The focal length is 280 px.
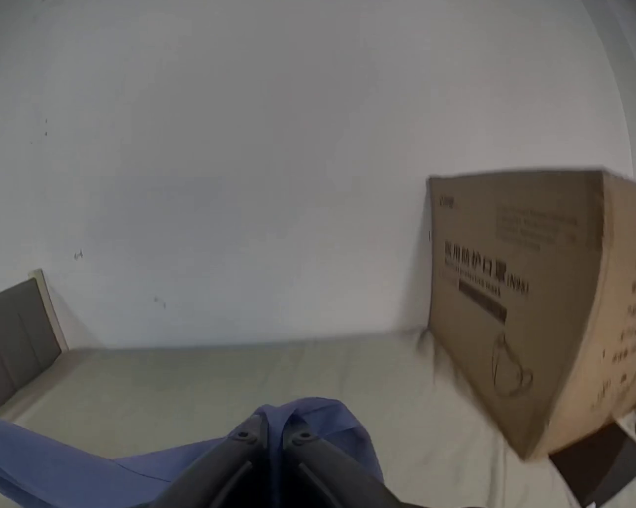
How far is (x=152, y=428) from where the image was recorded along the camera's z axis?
18.03 inches

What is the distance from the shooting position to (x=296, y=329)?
895 mm

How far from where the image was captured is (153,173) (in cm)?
77.7

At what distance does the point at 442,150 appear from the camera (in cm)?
81.8

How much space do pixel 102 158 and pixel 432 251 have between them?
3.768ft

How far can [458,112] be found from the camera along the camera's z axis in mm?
792

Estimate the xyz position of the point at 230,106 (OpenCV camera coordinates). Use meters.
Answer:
(-0.242, -0.457, 0.759)

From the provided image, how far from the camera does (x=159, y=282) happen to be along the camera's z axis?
0.838m

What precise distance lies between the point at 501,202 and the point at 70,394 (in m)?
1.219

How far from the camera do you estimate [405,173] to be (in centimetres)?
82.9

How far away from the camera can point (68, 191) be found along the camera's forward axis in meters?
0.751

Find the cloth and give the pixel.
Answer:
(312, 410)

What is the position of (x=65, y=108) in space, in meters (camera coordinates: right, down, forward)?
(-0.908, -0.627, 0.688)

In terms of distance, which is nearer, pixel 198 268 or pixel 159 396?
pixel 159 396

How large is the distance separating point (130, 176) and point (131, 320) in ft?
1.719

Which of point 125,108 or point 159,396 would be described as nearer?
point 159,396

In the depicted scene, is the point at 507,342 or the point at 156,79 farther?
the point at 156,79

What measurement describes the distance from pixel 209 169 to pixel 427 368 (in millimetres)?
838
